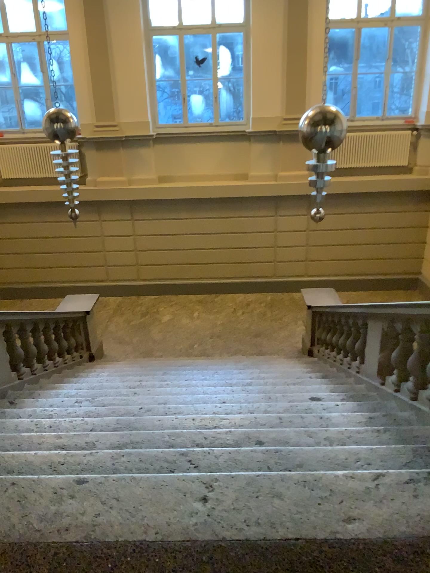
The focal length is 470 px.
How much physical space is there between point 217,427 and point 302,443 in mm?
607

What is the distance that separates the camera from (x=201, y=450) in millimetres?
2498

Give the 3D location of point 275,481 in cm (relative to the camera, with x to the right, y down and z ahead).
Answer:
(27, 87, 206)

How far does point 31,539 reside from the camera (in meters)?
1.78

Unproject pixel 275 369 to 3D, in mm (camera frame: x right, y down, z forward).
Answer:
(646, 938, 4992)

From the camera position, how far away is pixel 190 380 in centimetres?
468

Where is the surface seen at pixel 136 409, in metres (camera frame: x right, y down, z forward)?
(-0.57, 0.95, 3.48)

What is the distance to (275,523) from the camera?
182cm

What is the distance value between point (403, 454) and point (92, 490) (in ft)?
4.86

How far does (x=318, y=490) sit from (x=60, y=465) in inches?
47.7

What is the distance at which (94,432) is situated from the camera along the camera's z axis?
9.39ft

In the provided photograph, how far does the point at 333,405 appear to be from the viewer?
11.2 ft

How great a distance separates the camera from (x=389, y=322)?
3748 mm

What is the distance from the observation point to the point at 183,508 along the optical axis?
1900 millimetres

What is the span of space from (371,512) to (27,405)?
9.03 ft

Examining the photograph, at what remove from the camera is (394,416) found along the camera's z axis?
118 inches
